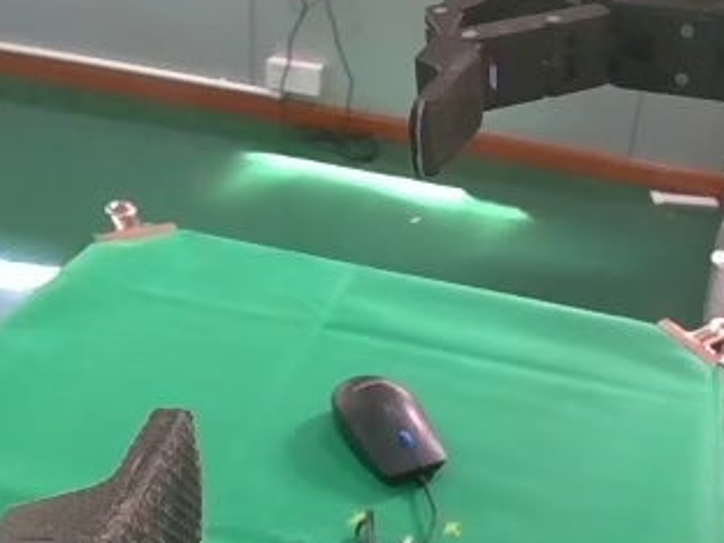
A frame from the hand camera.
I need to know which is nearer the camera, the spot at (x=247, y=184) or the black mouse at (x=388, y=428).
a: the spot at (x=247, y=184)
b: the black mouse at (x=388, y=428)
b
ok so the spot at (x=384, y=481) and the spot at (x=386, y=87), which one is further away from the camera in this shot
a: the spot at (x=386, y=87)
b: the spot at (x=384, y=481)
a
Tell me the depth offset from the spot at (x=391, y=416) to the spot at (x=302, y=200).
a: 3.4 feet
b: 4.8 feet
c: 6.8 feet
c
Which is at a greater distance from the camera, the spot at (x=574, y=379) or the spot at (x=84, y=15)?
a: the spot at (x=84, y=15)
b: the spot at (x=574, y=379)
a
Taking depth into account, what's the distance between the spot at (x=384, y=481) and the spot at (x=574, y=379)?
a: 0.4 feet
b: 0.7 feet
b
